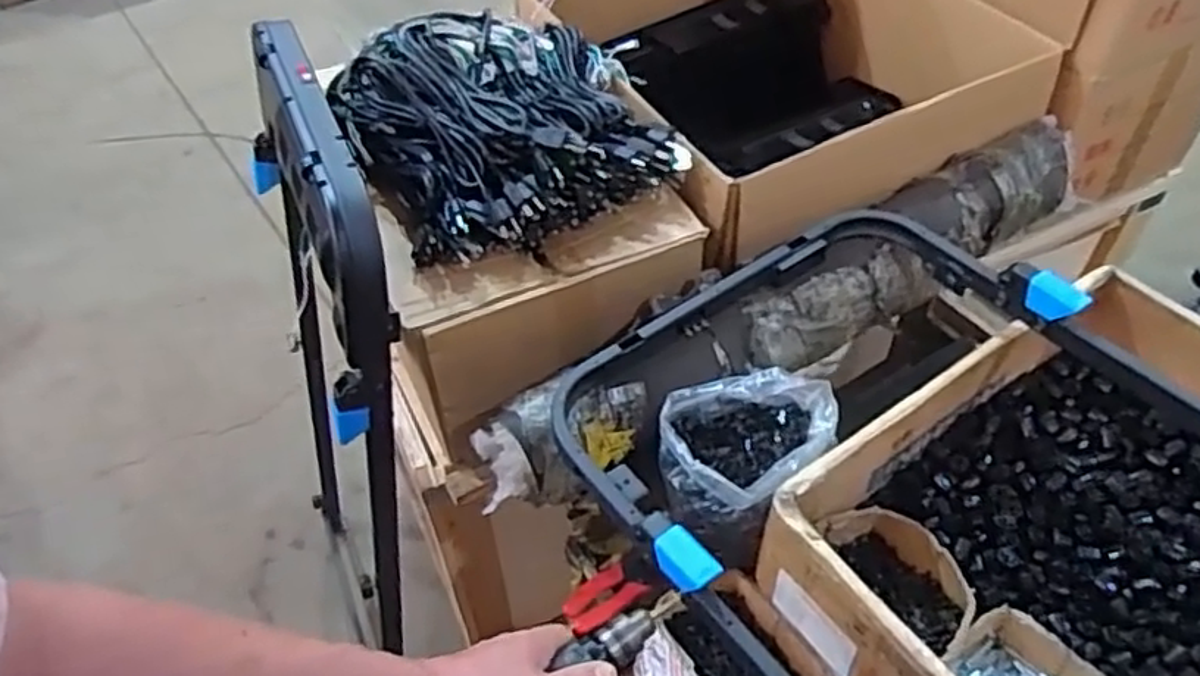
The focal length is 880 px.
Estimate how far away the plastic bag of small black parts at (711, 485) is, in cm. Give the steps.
Edge pixels: (659, 443), (836, 443)
Physical size ≈ 18.1 cm
Size in the image = 836 - 659 = 177 px
Distance = focal length * physical size / size in the image = 880 * 18.1 / 177 = 90.0 cm
